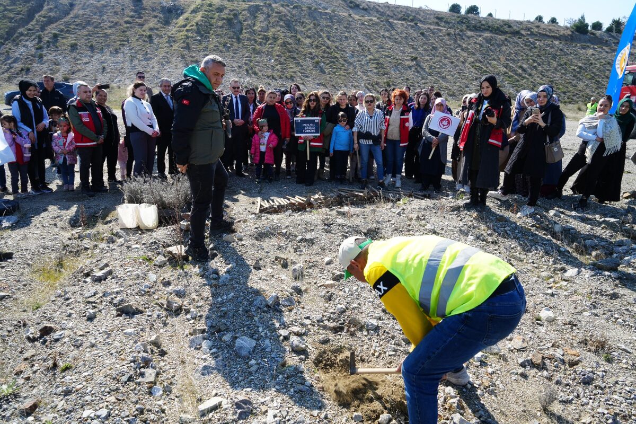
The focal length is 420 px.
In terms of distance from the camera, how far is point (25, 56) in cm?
3203

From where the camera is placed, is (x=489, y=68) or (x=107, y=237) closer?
(x=107, y=237)

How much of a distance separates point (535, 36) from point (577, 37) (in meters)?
5.52

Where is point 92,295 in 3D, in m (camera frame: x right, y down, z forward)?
(-2.19, 0.81, 4.09)

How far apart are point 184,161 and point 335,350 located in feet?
7.90

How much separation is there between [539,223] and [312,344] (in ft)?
14.3

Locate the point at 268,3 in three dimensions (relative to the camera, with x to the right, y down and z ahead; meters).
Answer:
(-5.09, -21.61, 43.84)

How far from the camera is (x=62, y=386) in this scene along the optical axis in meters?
3.01

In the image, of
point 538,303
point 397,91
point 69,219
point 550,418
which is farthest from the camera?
point 397,91

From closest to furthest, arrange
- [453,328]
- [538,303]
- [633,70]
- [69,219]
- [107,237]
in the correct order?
[453,328] < [538,303] < [107,237] < [69,219] < [633,70]

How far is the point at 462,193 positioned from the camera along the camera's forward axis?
7.46 metres

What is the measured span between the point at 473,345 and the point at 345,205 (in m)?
5.15

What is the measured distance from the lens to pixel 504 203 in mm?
6895

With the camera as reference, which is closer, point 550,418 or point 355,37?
point 550,418

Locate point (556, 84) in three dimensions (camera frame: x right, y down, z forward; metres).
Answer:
(21.43, -11.49, 37.88)

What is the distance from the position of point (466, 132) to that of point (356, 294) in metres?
3.23

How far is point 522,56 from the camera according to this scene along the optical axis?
4253 cm

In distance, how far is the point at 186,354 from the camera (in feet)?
11.4

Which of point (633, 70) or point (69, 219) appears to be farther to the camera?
point (633, 70)

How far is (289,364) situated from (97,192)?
6039 millimetres

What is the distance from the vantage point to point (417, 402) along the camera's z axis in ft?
7.70

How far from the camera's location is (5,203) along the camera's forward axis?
6582mm

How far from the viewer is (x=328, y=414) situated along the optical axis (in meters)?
2.95
